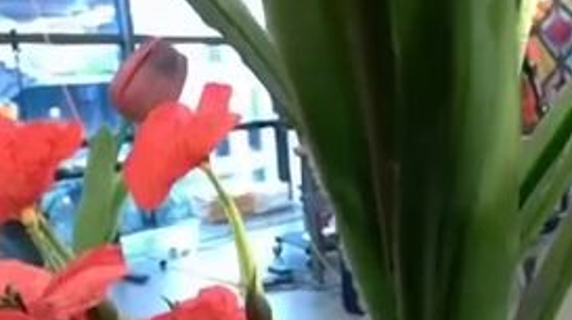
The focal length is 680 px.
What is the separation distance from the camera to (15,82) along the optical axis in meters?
4.630

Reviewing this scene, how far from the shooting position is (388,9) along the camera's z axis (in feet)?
0.225

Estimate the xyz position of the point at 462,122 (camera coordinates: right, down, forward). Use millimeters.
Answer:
(19, -4, 71)

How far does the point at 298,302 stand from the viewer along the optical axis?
376.8 cm

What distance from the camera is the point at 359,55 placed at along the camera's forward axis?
7.0 centimetres

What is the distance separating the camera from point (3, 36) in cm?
462.0

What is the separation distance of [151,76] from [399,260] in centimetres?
31.7

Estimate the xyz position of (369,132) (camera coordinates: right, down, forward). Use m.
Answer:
(0.009, -0.003, 0.072)

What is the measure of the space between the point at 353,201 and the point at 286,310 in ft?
11.939

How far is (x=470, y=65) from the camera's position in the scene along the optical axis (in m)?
0.070

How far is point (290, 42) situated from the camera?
0.072m

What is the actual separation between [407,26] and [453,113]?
10 millimetres

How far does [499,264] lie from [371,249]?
1.5 cm

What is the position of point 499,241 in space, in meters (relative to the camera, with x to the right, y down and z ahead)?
(0.024, 0.009, 0.074)

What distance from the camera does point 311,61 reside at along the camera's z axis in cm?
7.2

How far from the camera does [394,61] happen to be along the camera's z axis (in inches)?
2.76
